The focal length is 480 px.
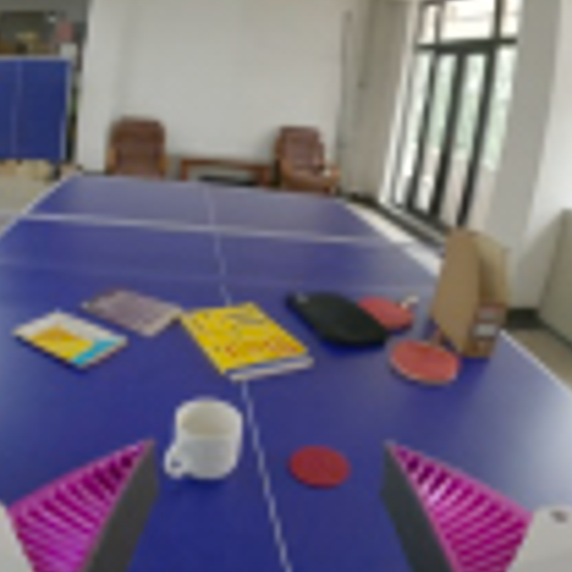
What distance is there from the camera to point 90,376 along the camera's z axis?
0.810 metres

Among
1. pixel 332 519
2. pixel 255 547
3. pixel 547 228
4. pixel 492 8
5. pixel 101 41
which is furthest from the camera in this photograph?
pixel 101 41

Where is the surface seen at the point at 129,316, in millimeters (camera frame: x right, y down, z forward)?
(-346, 68, 1026)

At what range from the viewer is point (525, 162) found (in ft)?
10.202

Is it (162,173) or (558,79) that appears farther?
(162,173)

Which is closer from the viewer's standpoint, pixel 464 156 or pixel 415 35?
pixel 464 156

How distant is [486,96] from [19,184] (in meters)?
5.453

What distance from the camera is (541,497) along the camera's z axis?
2.102 feet

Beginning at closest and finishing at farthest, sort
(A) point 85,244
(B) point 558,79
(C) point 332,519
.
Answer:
(C) point 332,519, (A) point 85,244, (B) point 558,79

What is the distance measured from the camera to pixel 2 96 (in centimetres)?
506.0

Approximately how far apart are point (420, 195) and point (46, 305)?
5.358 m

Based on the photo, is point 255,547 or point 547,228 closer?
point 255,547

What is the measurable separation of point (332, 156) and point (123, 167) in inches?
115.63

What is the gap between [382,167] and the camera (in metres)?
6.340

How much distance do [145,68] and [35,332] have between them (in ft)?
18.892

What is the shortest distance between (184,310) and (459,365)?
0.652 m

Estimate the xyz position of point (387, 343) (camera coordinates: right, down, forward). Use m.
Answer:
(0.239, 0.136, 1.109)

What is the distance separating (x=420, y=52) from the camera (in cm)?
553.8

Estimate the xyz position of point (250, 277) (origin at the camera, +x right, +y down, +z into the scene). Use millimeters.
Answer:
(-103, -24, 1389)

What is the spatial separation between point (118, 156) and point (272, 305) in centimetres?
498.7

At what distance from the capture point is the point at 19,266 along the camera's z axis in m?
1.190

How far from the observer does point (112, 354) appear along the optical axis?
2.921ft

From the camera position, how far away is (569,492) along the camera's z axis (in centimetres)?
65.0
